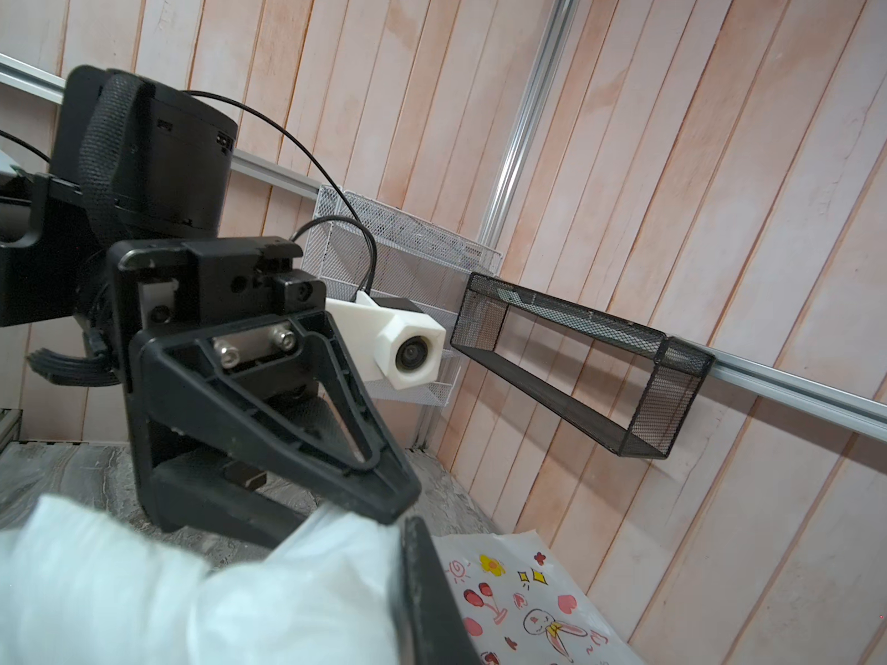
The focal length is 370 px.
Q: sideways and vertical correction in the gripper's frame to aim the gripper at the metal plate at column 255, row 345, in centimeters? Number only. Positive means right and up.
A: (-5.2, 2.3)
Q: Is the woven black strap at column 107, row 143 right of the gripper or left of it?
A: left
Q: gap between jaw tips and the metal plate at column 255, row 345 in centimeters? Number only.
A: 7.8
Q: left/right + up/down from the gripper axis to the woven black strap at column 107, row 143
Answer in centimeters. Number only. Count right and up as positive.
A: (-11.8, 8.3)
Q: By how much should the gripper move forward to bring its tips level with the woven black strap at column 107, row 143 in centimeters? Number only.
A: 10.1
